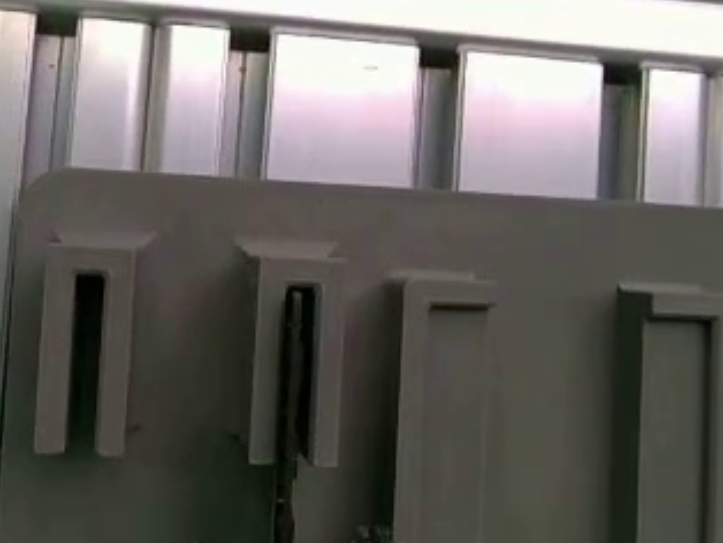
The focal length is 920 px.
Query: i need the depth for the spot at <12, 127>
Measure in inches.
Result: Approx. 6.7in
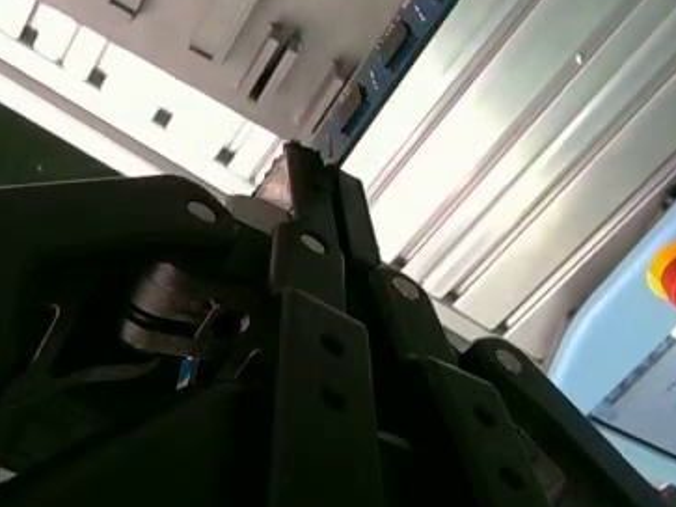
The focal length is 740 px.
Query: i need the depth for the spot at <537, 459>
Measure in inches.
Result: Approx. 4.6in
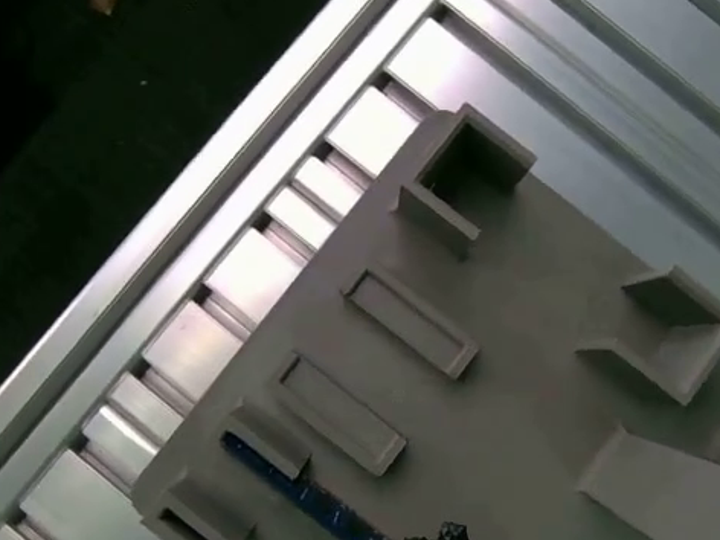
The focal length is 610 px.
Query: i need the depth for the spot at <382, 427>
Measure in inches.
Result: Approx. 9.1in
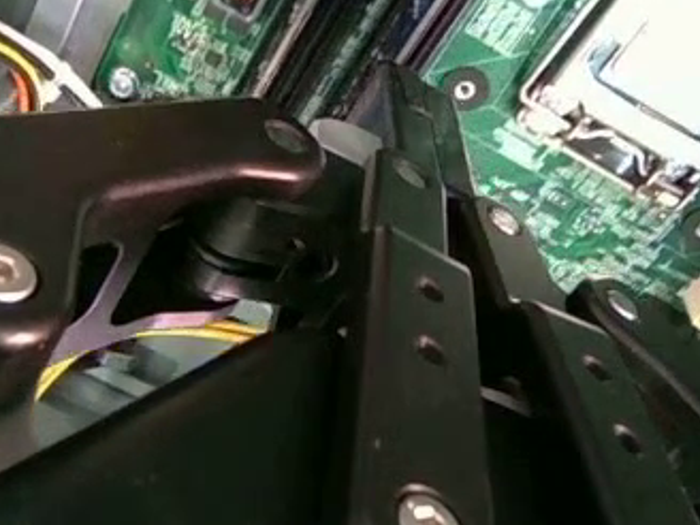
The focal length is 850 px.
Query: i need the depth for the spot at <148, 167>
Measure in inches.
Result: Approx. 3.8in
